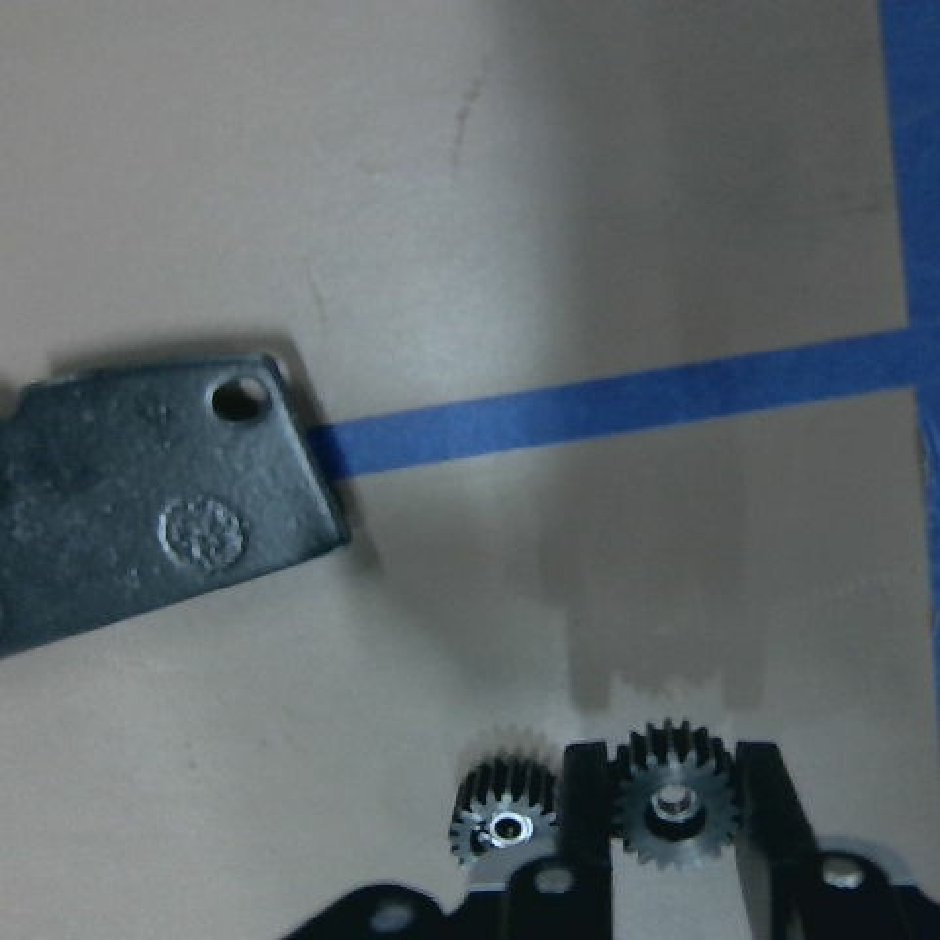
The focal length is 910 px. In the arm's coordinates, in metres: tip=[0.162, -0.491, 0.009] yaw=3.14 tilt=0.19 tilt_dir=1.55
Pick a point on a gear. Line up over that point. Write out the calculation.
Gear: pixel (676, 811)
Going straight down, the gripper lands at: (670, 798)
Gap right in the picture: about 0.001 m
Gap up in the picture: about 0.003 m
Picture right, in the arm's axes = (cos(yaw), sin(yaw)) = (cos(3.14), sin(3.14)) = (-1.000, 0.002)
Picture up, in the arm's axes = (-sin(yaw), cos(yaw)) = (-0.002, -1.000)
Move = gap right * picture right + gap up * picture up = 0.001 * (-1.000, 0.002) + 0.003 * (-0.002, -1.000) = (-0.001, -0.003) m
New position = tip + move = (0.162, -0.491) + (-0.001, -0.003) = (0.161, -0.494) m
Distance to move = sqrt((-0.001)^2 + (-0.003)^2) = 0.003 m
Lined up before the move (within 0.02 m)? 0.003 < 0.02, so yes
